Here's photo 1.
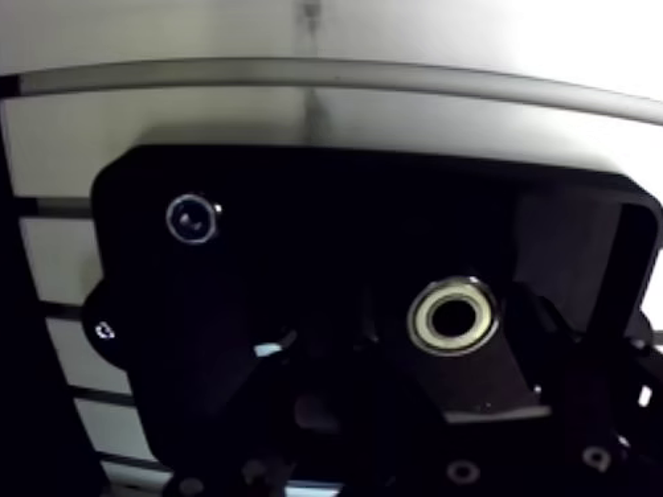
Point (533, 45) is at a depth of 146 mm.
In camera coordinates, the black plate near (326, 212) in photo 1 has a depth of 165 mm.
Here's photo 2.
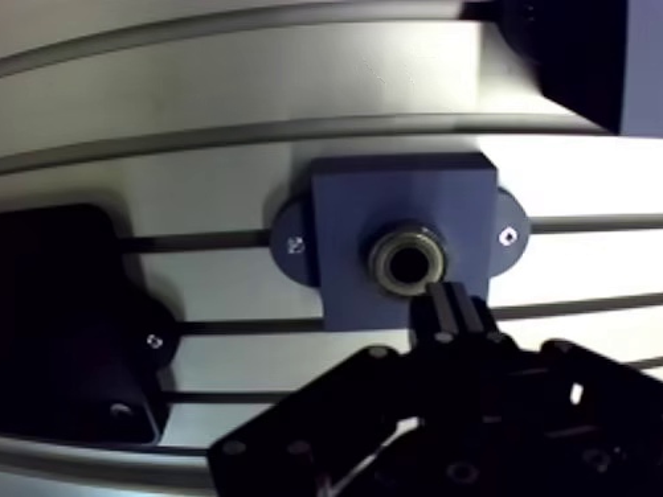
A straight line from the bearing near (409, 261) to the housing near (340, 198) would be 38 mm long.
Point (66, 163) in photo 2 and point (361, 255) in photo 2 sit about 151 mm from each other.
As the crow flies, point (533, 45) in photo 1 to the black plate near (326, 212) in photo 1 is 88 mm.
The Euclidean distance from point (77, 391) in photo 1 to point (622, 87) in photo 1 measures 275 mm.
